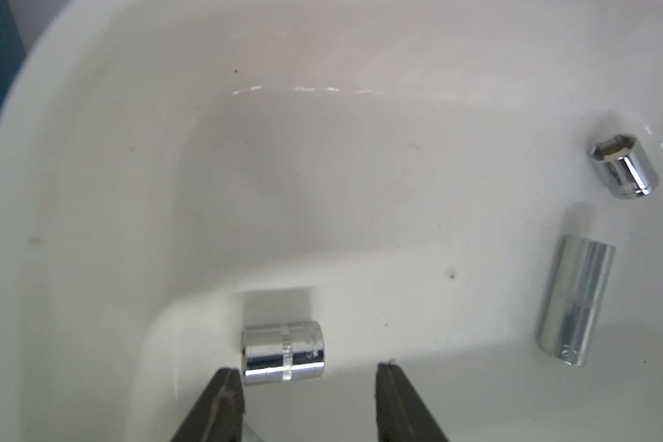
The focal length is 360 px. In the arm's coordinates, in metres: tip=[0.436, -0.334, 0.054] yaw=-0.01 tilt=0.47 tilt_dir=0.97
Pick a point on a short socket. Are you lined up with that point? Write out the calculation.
Short socket: pixel (284, 351)
Going straight down, the gripper lands at: (272, 328)
Offset right in the image ≈ 0.003 m
Offset up in the image ≈ -0.007 m
Image right, in the arm's axes = (cos(yaw), sin(yaw)) = (cos(-0.01), sin(-0.01)) = (1.000, -0.010)
Image up, in the arm's axes = (-sin(yaw), cos(yaw)) = (0.010, 1.000)
Move = offset right × image right + offset up × image up = 0.003 × (1.000, -0.010) + (-0.007) × (0.010, 1.000) = (0.003, -0.007) m
Target = tip + move = (0.436, -0.334) + (0.003, -0.007) = (0.439, -0.341) m
Distance to move = √(0.003² + (-0.007)²) = 0.008 m
Lined up (within 0.02 m)? 0.008 < 0.02, so yes
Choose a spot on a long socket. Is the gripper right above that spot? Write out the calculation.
Long socket: pixel (575, 306)
Going straight down, the gripper lands at: (272, 328)
Offset right in the image ≈ 0.121 m
Offset up in the image ≈ -0.004 m
Image right, in the arm's axes = (cos(yaw), sin(yaw)) = (cos(-0.01), sin(-0.01)) = (1.000, -0.010)
Image up, in the arm's axes = (-sin(yaw), cos(yaw)) = (0.010, 1.000)
Move = offset right × image right + offset up × image up = 0.121 × (1.000, -0.010) + (-0.004) × (0.010, 1.000) = (0.121, -0.005) m
Target = tip + move = (0.436, -0.334) + (0.121, -0.005) = (0.557, -0.339) m
Distance to move = √(0.121² + (-0.005)²) = 0.121 m
Lined up (within 0.02 m)? 0.121 ≥ 0.02, so no
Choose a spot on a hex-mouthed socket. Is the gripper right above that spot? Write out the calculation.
Hex-mouthed socket: pixel (624, 166)
Going straight down, the gripper lands at: (272, 328)
Offset right in the image ≈ 0.135 m
Offset up in the image ≈ 0.048 m
Image right, in the arm's axes = (cos(yaw), sin(yaw)) = (cos(-0.01), sin(-0.01)) = (1.000, -0.010)
Image up, in the arm's axes = (-sin(yaw), cos(yaw)) = (0.010, 1.000)
Move = offset right × image right + offset up × image up = 0.135 × (1.000, -0.010) + 0.048 × (0.010, 1.000) = (0.135, 0.047) m
Target = tip + move = (0.436, -0.334) + (0.135, 0.047) = (0.571, -0.287) m
Distance to move = √(0.135² + 0.047²) = 0.143 m
Lined up (within 0.02 m)? 0.143 ≥ 0.02, so no
